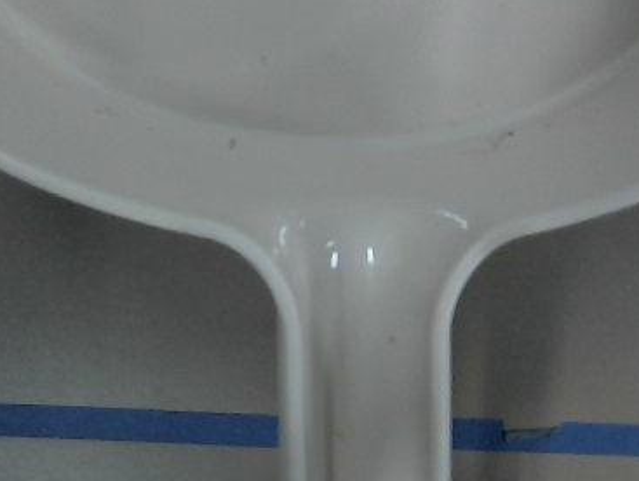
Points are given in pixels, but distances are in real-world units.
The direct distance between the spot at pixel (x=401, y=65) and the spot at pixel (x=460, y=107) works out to 0.02 metres.
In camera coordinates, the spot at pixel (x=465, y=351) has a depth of 0.22 metres.
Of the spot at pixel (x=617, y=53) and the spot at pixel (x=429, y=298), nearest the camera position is the spot at pixel (x=429, y=298).
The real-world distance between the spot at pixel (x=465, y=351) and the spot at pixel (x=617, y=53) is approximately 0.08 metres.
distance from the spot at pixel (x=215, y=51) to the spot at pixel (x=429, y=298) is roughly 0.09 metres
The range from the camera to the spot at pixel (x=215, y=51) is 0.20 metres.
